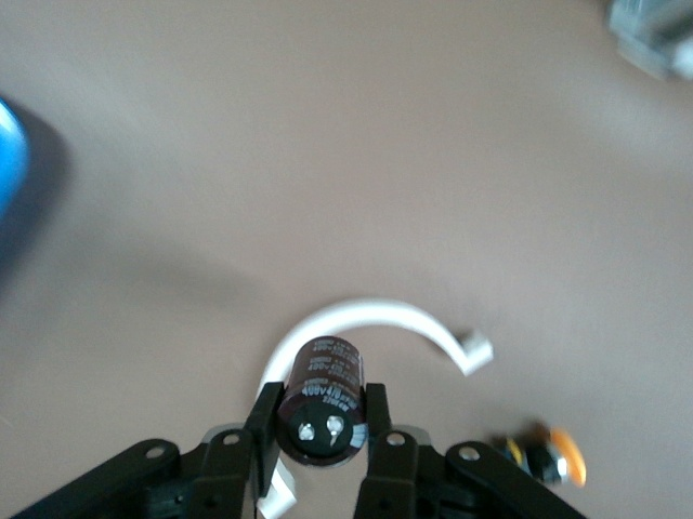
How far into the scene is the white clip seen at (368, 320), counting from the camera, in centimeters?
Somewhere near 29.5 cm.
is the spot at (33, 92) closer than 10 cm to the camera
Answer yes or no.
No.
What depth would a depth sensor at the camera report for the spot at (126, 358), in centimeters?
29.4 cm.
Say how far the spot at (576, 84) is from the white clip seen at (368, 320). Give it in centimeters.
~23.8 cm
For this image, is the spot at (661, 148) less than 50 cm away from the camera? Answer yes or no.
Yes.
